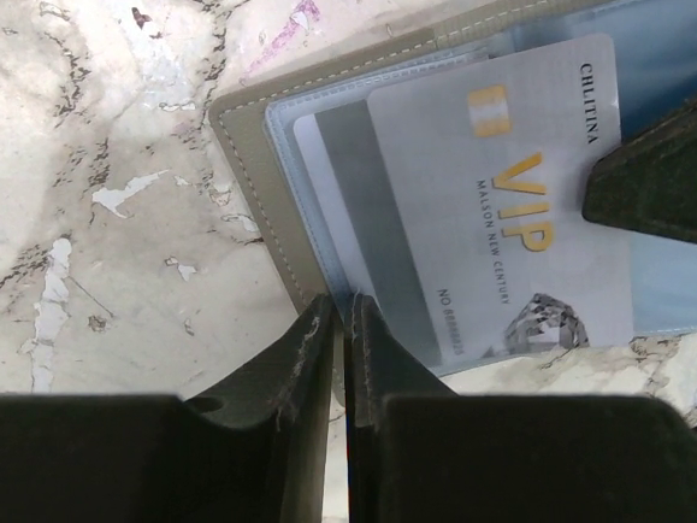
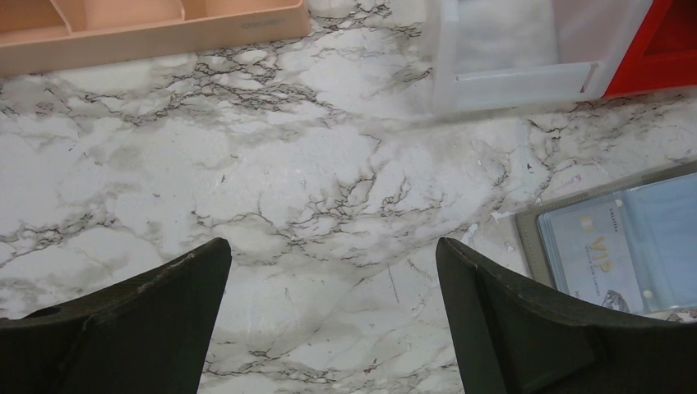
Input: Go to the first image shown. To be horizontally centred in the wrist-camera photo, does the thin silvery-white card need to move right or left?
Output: left
